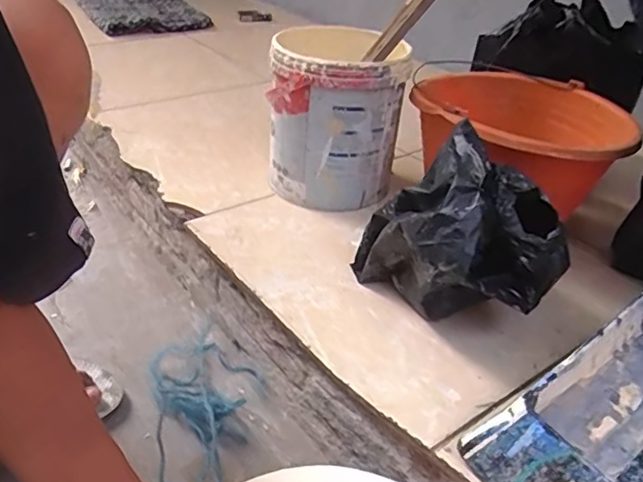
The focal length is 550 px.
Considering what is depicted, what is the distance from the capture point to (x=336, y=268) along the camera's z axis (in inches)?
24.61

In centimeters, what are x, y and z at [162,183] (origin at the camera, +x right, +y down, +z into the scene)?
(-22.2, -8.1, 76.1)

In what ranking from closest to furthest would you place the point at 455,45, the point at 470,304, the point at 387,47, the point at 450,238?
the point at 450,238
the point at 470,304
the point at 387,47
the point at 455,45

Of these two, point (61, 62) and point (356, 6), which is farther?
point (356, 6)

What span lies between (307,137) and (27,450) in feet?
1.58

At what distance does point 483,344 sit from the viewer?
1.791ft

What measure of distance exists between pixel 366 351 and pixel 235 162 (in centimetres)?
43.3

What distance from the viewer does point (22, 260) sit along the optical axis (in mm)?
322

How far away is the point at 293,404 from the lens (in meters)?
0.59

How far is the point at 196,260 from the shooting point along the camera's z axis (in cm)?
71.3

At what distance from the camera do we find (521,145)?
587 mm

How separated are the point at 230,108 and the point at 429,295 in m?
0.65

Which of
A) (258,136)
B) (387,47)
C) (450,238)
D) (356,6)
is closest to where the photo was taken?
(450,238)

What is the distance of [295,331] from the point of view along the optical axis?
535mm

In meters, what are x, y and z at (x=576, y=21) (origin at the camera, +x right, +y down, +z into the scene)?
(0.320, -0.277, 0.720)

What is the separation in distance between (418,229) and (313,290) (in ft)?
0.47

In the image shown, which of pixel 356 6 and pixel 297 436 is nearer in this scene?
pixel 297 436

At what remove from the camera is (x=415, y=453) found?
0.46m

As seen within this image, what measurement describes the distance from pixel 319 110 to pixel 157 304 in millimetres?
337

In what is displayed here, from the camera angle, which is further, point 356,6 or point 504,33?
point 356,6

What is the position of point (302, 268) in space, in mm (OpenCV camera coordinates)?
(-22, 31, 620)

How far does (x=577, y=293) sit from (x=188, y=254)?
46.7 centimetres

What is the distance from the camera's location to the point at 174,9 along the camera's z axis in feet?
5.15
